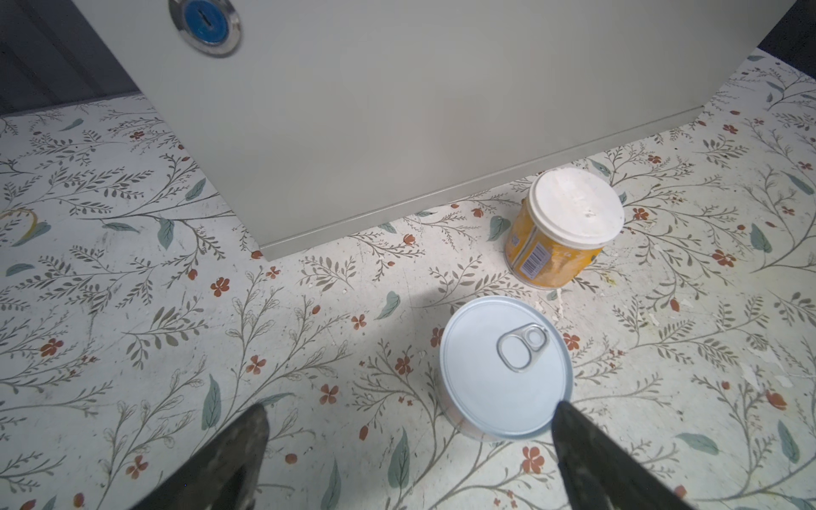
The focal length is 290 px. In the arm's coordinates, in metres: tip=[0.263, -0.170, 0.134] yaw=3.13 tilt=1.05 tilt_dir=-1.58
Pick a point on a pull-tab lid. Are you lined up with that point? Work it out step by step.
Pull-tab lid: at (505, 364)
Spot straight below the gripper: (407, 439)
Gap right in the picture ≈ 0.058 m
Gap up in the picture ≈ 0.033 m
Picture right, in the arm's axes = (cos(yaw), sin(yaw)) = (cos(3.13), sin(3.13)) = (-1.000, 0.012)
Picture up, in the arm's axes = (-sin(yaw), cos(yaw)) = (-0.012, -1.000)
Move = gap right × picture right + gap up × picture up = 0.058 × (-1.000, 0.012) + 0.033 × (-0.012, -1.000) = (-0.058, -0.032) m
Goal = tip + move = (0.263, -0.170) + (-0.058, -0.032) = (0.205, -0.202) m
Length of the move = √((-0.058)² + (-0.032)²) = 0.066 m
Lined up (within 0.02 m)? 0.066 ≥ 0.02, so no
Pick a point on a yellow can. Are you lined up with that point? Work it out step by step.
Yellow can: at (570, 216)
Spot straight below the gripper: (407, 439)
Gap right in the picture ≈ 0.115 m
Gap up in the picture ≈ 0.120 m
Picture right, in the arm's axes = (cos(yaw), sin(yaw)) = (cos(3.13), sin(3.13)) = (-1.000, 0.012)
Picture up, in the arm's axes = (-sin(yaw), cos(yaw)) = (-0.012, -1.000)
Move = gap right × picture right + gap up × picture up = 0.115 × (-1.000, 0.012) + 0.120 × (-0.012, -1.000) = (-0.116, -0.119) m
Goal = tip + move = (0.263, -0.170) + (-0.116, -0.119) = (0.147, -0.289) m
Length of the move = √((-0.116)² + (-0.119)²) = 0.166 m
Lined up (within 0.02 m)? 0.166 ≥ 0.02, so no
